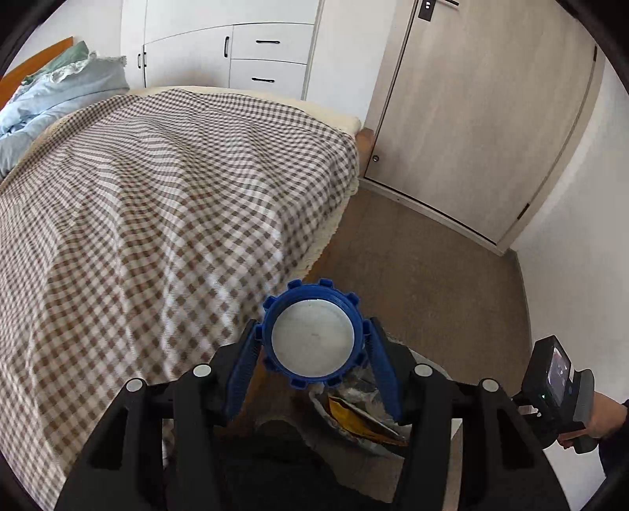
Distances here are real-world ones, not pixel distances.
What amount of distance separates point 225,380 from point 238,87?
4.347ft

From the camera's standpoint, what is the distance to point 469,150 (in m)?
0.765

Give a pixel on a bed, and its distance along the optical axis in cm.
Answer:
(157, 204), 20.9 cm

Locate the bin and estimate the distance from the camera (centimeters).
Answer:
[354,425], 35.4 centimeters

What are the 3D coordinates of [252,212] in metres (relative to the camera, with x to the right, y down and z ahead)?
(-0.056, -0.049, 0.224)

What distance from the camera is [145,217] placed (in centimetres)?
19.2

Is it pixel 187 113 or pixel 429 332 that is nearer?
pixel 187 113

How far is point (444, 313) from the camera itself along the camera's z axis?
742 mm

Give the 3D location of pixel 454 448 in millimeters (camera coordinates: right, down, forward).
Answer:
(419, 539, 458)

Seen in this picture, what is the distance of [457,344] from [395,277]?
0.327m

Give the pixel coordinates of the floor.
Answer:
[425, 275]

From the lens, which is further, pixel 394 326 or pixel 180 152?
pixel 394 326

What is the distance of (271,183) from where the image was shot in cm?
24.6

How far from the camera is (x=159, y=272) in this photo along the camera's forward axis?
0.164m

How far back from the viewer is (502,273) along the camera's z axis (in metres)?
0.920

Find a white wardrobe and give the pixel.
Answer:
(236, 51)

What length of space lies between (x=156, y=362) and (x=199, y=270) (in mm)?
77

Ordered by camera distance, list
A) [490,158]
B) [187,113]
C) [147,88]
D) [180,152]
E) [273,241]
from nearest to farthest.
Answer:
[273,241]
[180,152]
[187,113]
[147,88]
[490,158]

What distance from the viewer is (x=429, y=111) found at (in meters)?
0.739

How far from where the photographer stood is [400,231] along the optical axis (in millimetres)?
958

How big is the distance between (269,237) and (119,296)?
144mm
